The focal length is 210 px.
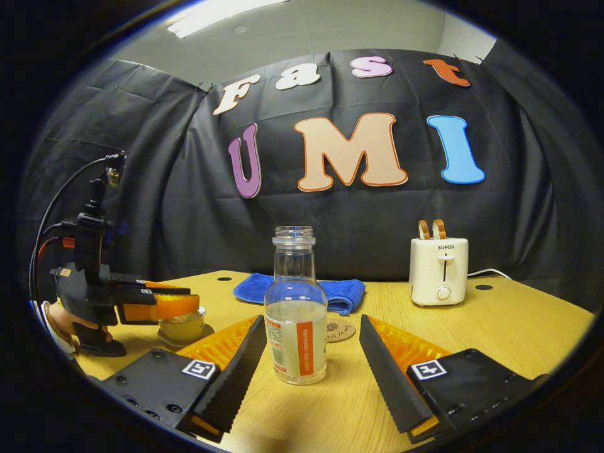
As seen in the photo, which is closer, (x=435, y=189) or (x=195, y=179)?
(x=435, y=189)

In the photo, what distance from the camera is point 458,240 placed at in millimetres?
315

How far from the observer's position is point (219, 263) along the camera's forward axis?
86.6 centimetres

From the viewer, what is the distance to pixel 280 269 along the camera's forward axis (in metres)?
0.176

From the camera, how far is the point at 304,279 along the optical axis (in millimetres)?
174

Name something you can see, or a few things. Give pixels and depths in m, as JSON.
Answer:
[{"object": "teacup", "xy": [181, 328], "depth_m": 0.210}, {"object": "bottle", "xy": [296, 317], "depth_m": 0.156}]

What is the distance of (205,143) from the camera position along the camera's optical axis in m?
0.893

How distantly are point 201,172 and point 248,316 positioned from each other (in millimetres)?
831

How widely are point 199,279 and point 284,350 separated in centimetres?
65.4

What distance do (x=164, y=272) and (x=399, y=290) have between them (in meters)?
1.009

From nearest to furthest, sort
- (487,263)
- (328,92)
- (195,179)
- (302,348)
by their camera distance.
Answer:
1. (302,348)
2. (487,263)
3. (328,92)
4. (195,179)

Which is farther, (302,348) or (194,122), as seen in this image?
(194,122)

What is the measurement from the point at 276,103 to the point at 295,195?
52.6 centimetres

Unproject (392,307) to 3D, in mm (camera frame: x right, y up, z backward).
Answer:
(199, -206, -381)

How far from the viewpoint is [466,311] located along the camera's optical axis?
10.51 inches

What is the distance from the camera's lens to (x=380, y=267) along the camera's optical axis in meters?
0.603

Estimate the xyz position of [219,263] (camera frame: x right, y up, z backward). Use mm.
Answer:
(-383, -193, -864)

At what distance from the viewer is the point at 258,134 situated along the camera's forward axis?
77.9 cm
